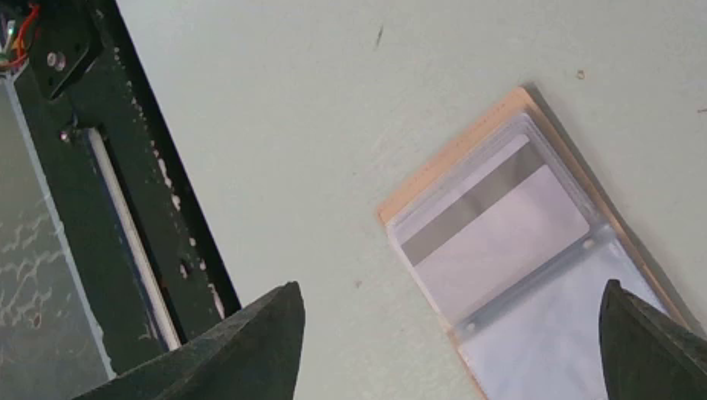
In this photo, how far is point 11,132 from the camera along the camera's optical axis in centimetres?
57.8

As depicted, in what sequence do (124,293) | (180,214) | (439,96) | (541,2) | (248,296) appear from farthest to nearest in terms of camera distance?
(124,293) > (180,214) > (248,296) > (439,96) > (541,2)

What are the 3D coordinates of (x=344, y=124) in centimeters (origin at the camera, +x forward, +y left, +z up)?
(37.2, 0.4, 4.1)

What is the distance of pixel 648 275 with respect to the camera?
26.6cm

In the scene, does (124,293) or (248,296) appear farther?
(124,293)

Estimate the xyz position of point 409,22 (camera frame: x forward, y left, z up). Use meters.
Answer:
(0.346, -0.030, 0.092)

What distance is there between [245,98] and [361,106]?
0.292ft

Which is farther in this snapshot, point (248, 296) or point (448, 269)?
point (248, 296)

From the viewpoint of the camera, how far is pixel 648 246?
0.268 meters

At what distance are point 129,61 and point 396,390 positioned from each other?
0.997 feet

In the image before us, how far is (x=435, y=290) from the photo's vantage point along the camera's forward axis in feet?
1.056

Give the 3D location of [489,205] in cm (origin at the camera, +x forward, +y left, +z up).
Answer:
(30.5, -6.4, -0.3)

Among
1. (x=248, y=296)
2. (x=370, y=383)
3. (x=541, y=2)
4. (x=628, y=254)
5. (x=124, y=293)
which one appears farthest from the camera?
(x=124, y=293)

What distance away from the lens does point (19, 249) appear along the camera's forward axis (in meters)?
0.568

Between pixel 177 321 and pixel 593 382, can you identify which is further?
pixel 177 321

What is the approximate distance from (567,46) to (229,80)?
22.0cm

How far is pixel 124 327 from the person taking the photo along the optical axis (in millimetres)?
482

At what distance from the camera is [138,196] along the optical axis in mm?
481

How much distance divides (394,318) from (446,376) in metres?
0.042

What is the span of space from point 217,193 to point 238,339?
1.088 ft

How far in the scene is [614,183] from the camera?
10.93 inches

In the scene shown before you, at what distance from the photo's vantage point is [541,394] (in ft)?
0.957

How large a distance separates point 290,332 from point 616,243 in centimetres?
18.4
